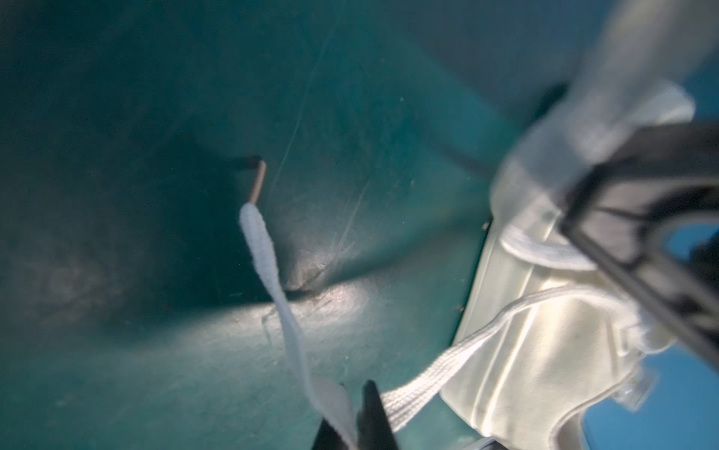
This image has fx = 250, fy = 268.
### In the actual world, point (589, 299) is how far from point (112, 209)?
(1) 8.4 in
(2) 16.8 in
1

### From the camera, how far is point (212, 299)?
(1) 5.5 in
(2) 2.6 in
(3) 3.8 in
3

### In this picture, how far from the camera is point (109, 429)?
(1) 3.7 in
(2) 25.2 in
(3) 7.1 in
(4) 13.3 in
1

